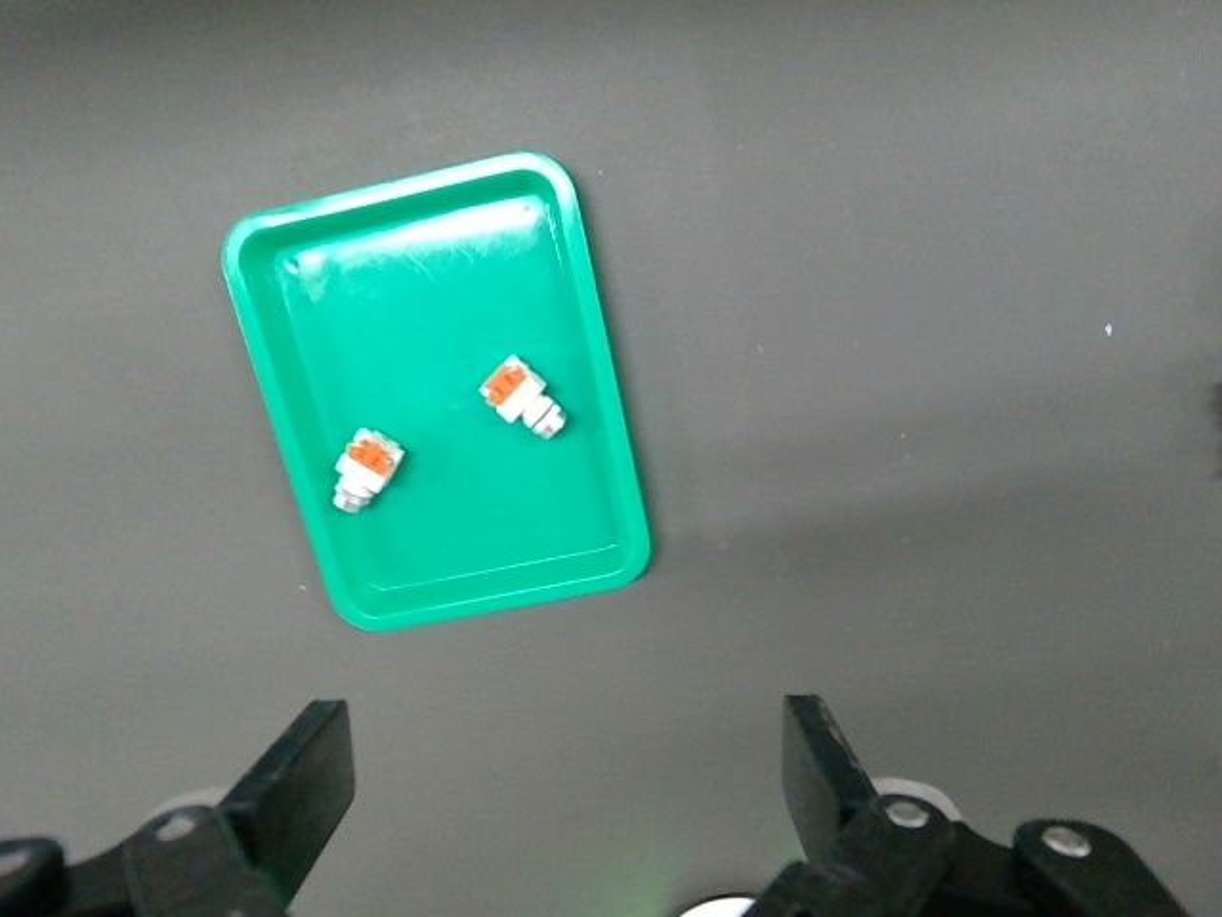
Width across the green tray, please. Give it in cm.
Approximately 26.3 cm.
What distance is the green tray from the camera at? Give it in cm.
It's 56.5 cm away.
